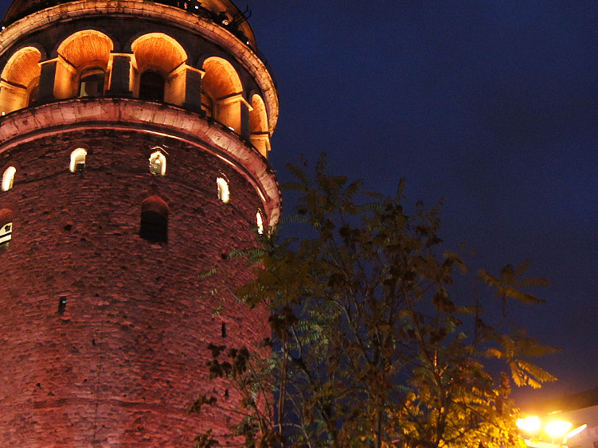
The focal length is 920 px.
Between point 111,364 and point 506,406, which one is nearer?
point 506,406

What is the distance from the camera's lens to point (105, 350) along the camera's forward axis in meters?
20.6

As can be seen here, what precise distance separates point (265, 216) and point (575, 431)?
12.9 metres

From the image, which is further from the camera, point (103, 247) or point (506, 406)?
point (103, 247)

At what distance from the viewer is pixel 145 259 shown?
22.1 metres

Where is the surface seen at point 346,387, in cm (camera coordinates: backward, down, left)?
(-1331, 235, -69)

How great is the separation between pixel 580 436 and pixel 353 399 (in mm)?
19176

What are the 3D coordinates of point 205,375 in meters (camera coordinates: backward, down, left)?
(-21.55, 3.52, 2.19)

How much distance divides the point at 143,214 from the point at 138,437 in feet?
19.7

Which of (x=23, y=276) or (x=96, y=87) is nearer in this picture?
(x=23, y=276)

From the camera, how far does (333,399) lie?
13064 mm

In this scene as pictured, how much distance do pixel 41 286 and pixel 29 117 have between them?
5338 mm

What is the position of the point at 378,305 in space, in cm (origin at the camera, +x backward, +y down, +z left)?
(-1323, 117, -115)

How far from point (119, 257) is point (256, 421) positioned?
9707 mm

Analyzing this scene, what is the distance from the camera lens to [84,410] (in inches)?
781

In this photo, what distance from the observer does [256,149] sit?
26526 mm

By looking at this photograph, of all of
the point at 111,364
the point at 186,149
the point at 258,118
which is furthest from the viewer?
the point at 258,118

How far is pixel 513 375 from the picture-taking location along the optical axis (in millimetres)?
13048

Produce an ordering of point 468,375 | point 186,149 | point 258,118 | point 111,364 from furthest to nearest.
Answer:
point 258,118 → point 186,149 → point 111,364 → point 468,375

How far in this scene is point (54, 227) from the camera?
885 inches

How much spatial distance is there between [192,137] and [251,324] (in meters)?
5.37

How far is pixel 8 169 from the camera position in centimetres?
2466

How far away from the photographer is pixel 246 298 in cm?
1436
